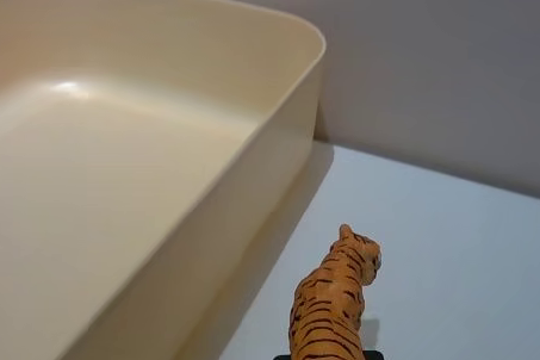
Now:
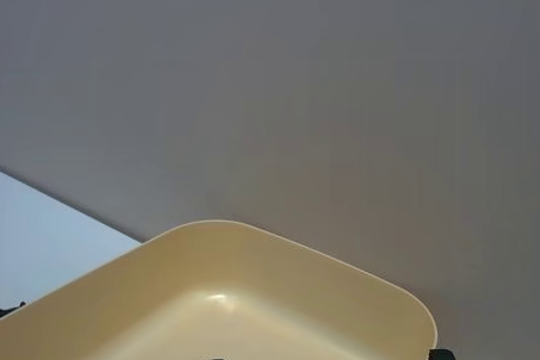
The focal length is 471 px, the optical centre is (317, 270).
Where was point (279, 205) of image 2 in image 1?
out of view
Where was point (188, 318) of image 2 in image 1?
[33, 113]
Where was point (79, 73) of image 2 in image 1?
out of view
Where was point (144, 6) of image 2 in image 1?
out of view
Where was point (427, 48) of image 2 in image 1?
out of view
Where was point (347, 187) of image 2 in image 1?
out of view
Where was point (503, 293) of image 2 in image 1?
out of view
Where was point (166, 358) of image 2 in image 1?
[9, 152]
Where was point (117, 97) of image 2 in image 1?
out of view
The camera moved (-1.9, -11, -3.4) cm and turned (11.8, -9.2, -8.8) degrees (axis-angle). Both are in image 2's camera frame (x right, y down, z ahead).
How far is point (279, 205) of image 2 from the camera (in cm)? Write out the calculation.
Same point in image 1: out of view, so can't triangulate
Depth ≈ 38.4 cm
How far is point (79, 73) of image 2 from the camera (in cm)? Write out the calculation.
Same point in image 1: out of view, so can't triangulate
Depth ≈ 44.5 cm
